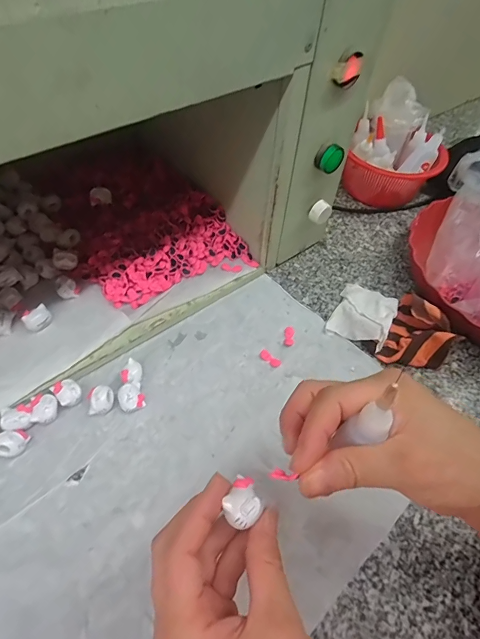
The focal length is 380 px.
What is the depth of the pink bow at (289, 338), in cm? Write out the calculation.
Endpoints: (289, 326), (288, 347)
True size ~ 2.3 cm
Apparent size = sqrt((289 - 288)**2 + (347 - 326)**2) = 21 px
Depth = focal length * true size / apparent size = 380 * 2.3 / 21 = 41.6 cm
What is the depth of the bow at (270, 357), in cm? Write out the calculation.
Endpoints: (260, 351), (279, 366)
True size ~ 2.5 cm
Apparent size = sqrt((279 - 260)**2 + (366 - 351)**2) = 24 px
Depth = focal length * true size / apparent size = 380 * 2.5 / 24 = 39.6 cm
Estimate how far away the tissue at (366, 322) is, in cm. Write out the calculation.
Endpoints: (331, 313), (387, 337)
True size ~ 6.9 cm
Apparent size = sqrt((387 - 331)**2 + (337 - 313)**2) = 61 px
Depth = focal length * true size / apparent size = 380 * 6.9 / 61 = 43.0 cm
